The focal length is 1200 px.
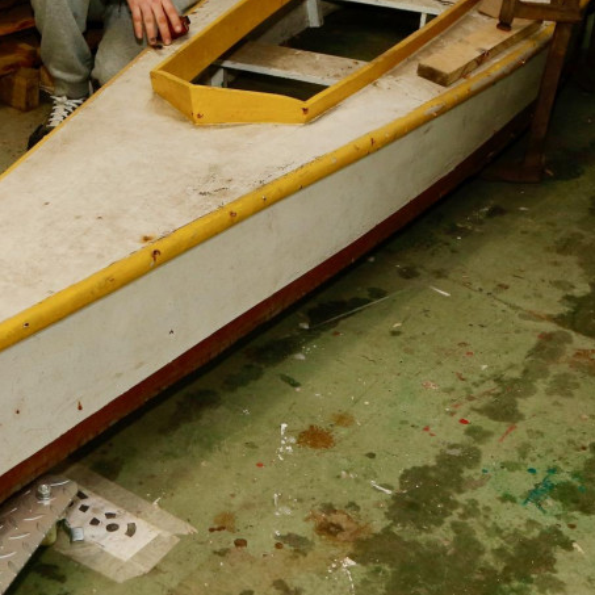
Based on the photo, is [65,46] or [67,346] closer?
[67,346]

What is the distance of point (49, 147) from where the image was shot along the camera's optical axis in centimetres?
267

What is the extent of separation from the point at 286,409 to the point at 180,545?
0.52 m

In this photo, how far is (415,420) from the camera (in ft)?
9.33

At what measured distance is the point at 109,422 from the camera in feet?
7.87

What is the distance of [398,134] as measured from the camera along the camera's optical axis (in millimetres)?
2976

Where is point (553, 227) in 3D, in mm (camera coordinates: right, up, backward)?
(792, 219, -3762)

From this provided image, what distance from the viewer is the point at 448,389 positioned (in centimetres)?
296

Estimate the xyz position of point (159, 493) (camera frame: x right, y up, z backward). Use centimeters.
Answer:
(-29, -41, -255)

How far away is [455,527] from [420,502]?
0.10 m

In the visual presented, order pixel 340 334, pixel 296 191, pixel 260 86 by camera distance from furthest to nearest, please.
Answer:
pixel 260 86
pixel 340 334
pixel 296 191

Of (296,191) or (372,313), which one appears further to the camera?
(372,313)

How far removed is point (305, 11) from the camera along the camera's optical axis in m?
4.33

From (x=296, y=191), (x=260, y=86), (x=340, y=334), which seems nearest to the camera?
(x=296, y=191)

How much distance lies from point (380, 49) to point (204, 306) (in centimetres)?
275

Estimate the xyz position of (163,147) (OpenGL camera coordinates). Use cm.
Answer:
(-31, 34, -272)

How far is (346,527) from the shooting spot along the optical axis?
2.51m

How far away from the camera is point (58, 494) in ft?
7.98

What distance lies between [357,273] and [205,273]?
3.30 ft

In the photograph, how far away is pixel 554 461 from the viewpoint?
2769mm

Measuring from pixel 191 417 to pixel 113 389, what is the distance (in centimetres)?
46

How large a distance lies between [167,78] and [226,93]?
166 millimetres

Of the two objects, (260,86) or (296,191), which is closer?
(296,191)
